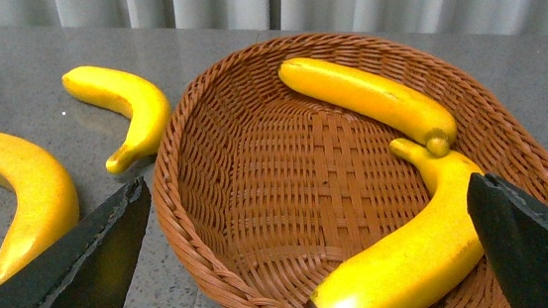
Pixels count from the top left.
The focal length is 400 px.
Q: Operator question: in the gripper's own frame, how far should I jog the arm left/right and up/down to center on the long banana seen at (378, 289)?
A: The alignment correction needed for the long banana seen at (378, 289) in the tool frame is 4.9 cm to the right and 11.5 cm down.
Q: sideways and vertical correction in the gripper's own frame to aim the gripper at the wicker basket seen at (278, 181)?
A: It's 0.3 cm to the right and 15.0 cm down in the gripper's frame.
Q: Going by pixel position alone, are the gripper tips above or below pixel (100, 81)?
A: The gripper tips appear below pixel (100, 81) in the image.
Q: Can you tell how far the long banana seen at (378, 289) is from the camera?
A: I'd say 19.9 cm.
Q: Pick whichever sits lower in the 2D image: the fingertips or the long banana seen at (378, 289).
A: The long banana seen at (378, 289) is lower in the 2D image.
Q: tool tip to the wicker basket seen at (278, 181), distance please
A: It's 22.4 cm.
